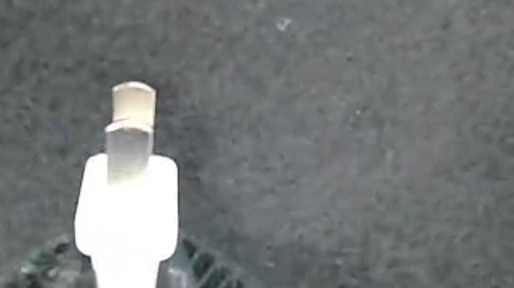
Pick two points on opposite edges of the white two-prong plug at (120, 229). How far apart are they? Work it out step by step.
Physical size ≈ 1.6 cm
Edges: (74, 221), (176, 240)
Size in the image = √((176 − 74)² + (240 − 221)²) = 104 px
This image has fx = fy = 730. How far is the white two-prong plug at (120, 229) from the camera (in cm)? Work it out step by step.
Distance from the camera = focal length × physical size ÷ size in the image = 730 × 1.6 ÷ 104 = 11.2 cm
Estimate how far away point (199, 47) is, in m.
0.109
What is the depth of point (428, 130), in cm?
11.4
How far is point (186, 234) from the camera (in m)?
0.120
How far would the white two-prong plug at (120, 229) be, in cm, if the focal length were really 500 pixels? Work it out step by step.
Distance from the camera = focal length × physical size ÷ size in the image = 500 × 1.6 ÷ 104 = 7.7 cm
